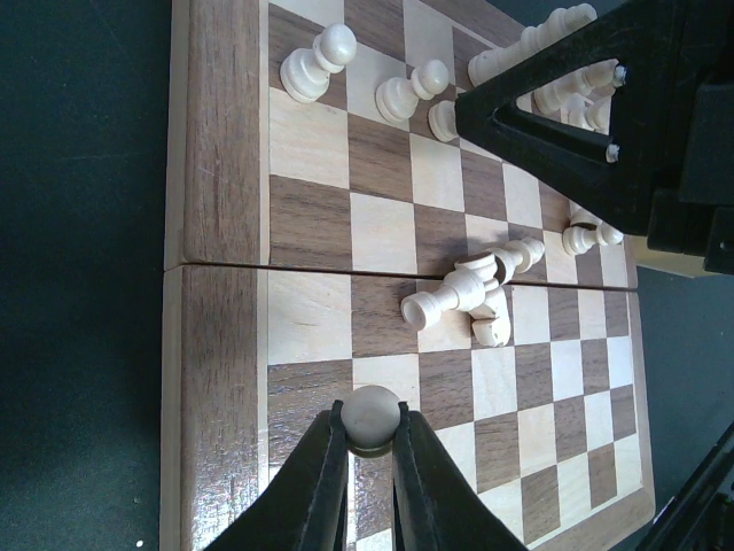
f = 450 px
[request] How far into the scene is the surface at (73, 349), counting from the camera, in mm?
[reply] 125 mm
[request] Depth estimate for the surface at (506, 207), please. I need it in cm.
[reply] 21.6 cm
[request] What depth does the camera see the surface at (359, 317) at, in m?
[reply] 0.156 m
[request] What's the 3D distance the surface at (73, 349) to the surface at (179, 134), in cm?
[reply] 6.8 cm
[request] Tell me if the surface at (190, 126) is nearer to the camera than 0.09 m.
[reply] No
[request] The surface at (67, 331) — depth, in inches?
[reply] 4.9 in
